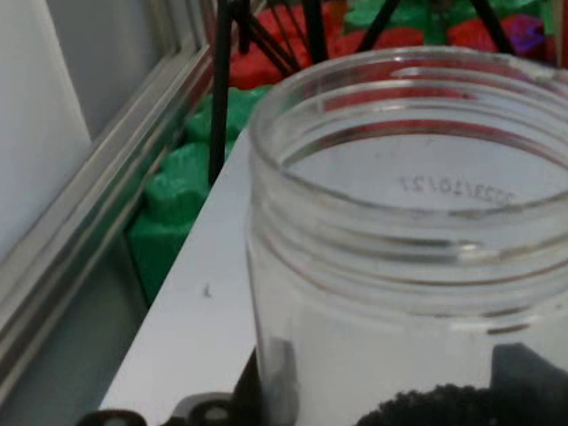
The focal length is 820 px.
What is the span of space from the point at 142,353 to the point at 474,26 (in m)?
0.711

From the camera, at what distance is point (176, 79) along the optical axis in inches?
40.68

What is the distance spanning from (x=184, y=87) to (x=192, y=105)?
2.5 cm

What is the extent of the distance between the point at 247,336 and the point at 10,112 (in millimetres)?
383

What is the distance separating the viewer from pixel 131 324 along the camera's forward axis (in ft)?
3.438

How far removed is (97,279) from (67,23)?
29.3cm

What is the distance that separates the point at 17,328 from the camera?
0.656m

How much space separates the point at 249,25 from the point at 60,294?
33.0cm

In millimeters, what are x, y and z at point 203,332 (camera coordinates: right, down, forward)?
(-56, 84, 575)

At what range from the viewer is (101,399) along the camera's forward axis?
95.6 centimetres

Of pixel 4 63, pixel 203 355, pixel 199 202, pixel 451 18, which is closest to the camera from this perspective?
pixel 203 355

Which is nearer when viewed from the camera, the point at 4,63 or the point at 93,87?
the point at 4,63

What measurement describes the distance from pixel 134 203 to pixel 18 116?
14.7 centimetres

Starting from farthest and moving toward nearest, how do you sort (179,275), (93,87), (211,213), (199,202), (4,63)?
1. (93,87)
2. (199,202)
3. (4,63)
4. (211,213)
5. (179,275)

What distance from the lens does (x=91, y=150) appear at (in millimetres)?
892

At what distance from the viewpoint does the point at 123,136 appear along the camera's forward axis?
2.974ft

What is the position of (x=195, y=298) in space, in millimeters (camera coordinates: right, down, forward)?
(-66, 64, 610)

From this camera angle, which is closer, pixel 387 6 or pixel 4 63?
pixel 4 63

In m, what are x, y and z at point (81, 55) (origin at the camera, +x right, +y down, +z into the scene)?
(-0.230, -0.179, 0.929)

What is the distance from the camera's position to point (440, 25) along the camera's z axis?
1.155m

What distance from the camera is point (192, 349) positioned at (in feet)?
1.840

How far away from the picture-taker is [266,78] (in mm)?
1079
